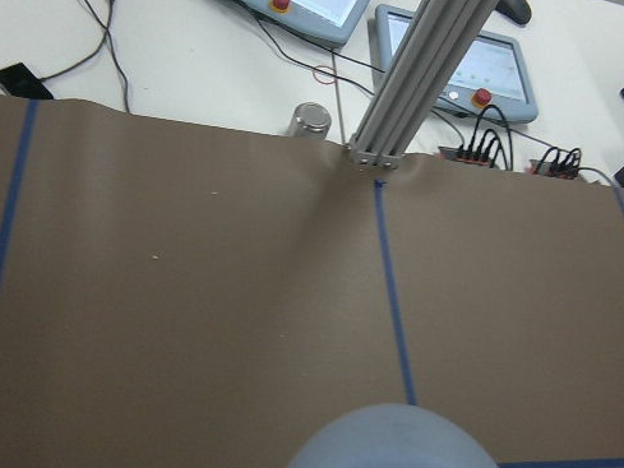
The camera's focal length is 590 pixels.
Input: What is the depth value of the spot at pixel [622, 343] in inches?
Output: ~26.4 inches
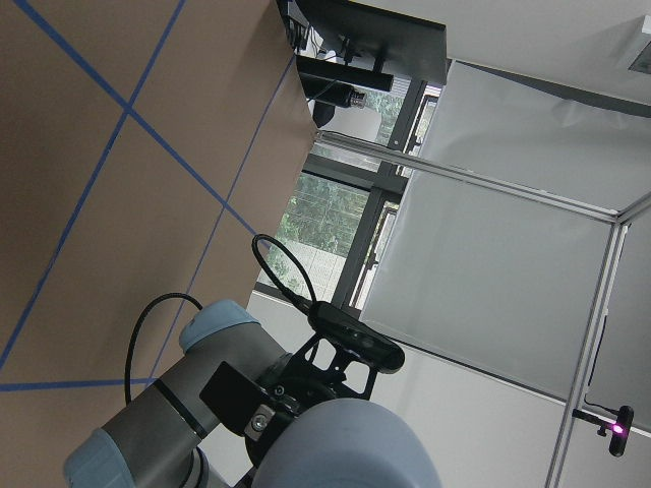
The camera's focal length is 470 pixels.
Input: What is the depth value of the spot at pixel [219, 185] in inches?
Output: ~38.3 inches
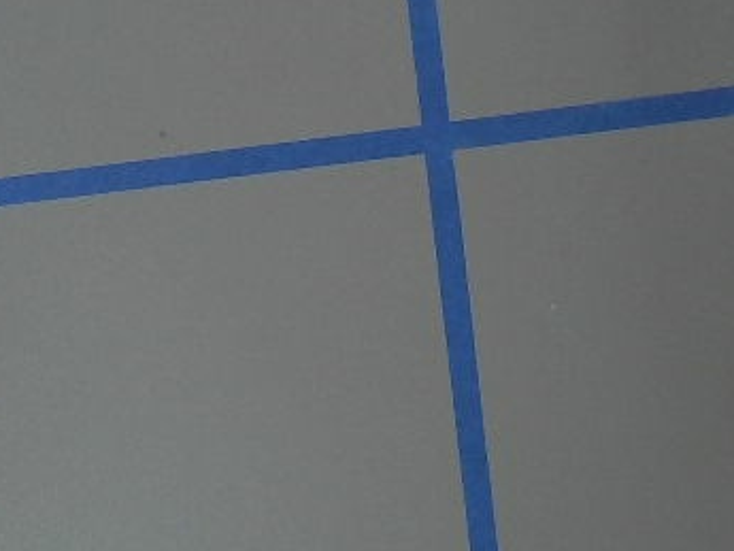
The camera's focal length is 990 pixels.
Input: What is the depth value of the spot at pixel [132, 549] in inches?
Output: ~14.4 inches
